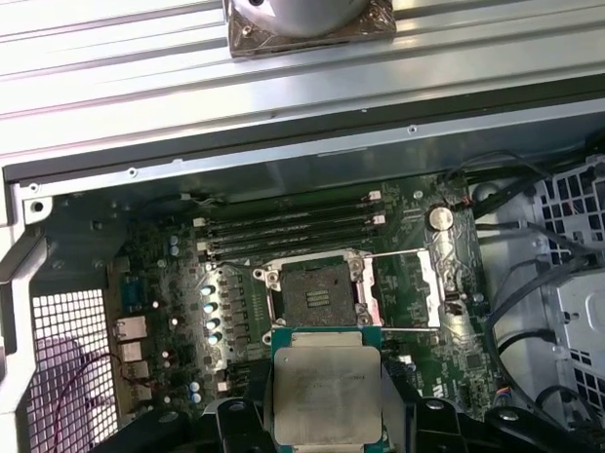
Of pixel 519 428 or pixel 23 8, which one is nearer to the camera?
pixel 519 428

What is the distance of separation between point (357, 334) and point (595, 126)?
0.232 metres

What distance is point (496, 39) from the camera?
0.361m

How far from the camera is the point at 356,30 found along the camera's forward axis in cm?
36.1

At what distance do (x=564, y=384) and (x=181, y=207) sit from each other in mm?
365

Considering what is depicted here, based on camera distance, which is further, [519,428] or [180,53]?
[180,53]

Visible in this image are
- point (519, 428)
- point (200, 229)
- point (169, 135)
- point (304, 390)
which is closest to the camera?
point (519, 428)

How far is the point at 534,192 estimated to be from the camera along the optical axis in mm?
342

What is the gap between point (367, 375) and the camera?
6.04 inches

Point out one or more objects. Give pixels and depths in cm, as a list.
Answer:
- cpu cover [407,283]: 32.8 cm

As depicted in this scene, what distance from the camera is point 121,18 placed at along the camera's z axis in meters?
0.381

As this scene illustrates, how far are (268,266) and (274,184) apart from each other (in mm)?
73

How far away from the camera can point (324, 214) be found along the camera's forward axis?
0.333 meters

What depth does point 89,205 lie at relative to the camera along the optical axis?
0.242m

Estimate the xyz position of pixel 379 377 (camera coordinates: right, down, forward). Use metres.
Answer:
(0.030, 0.060, 0.153)

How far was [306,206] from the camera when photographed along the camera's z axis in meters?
0.334

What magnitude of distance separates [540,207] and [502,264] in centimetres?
6.0

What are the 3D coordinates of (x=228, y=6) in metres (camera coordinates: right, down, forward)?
(-0.070, -0.209, 0.365)
